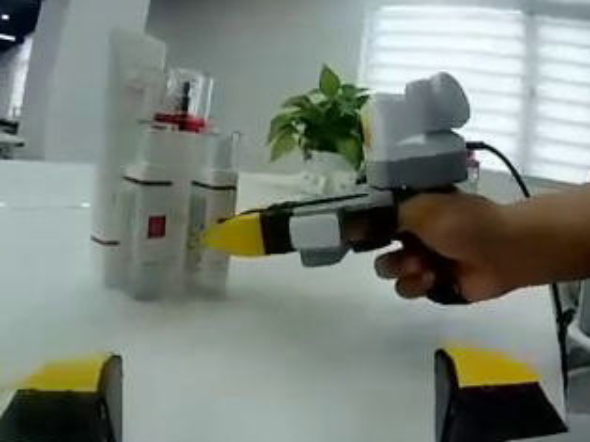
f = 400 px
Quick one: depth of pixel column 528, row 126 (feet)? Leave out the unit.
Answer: 6.7
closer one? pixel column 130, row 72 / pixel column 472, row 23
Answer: pixel column 130, row 72
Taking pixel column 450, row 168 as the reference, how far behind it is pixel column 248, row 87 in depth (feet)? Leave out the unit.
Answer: 8.9
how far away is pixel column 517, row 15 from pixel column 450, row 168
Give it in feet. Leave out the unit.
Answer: 8.2
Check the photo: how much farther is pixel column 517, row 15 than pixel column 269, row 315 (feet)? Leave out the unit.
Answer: 5.6
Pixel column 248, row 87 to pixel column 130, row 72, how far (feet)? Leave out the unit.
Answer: 9.5
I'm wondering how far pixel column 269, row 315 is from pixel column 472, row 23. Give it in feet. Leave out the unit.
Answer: 8.4
